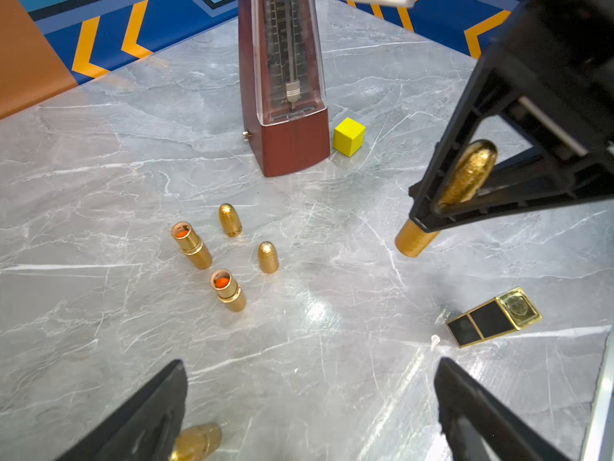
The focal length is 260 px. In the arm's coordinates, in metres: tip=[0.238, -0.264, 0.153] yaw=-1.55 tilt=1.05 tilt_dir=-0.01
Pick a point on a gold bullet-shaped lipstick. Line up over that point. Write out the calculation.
Gold bullet-shaped lipstick: pixel (417, 239)
Going straight down, the gripper lands at: (305, 391)
Offset right in the image: about 0.064 m
Offset up in the image: about 0.069 m
Image right, in the arm's axes = (cos(yaw), sin(yaw)) = (cos(-1.55), sin(-1.55)) = (0.021, -1.000)
Image up, in the arm's axes = (-sin(yaw), cos(yaw)) = (1.000, 0.021)
Move = offset right * image right + offset up * image up = 0.064 * (0.021, -1.000) + 0.069 * (1.000, 0.021) = (0.070, -0.063) m
Goal = tip + move = (0.238, -0.264) + (0.070, -0.063) = (0.308, -0.327) m
Length of the move = sqrt(0.070^2 + (-0.063)^2) = 0.094 m
Lined up before moving (within 0.02 m)? 0.094 >= 0.02, so no
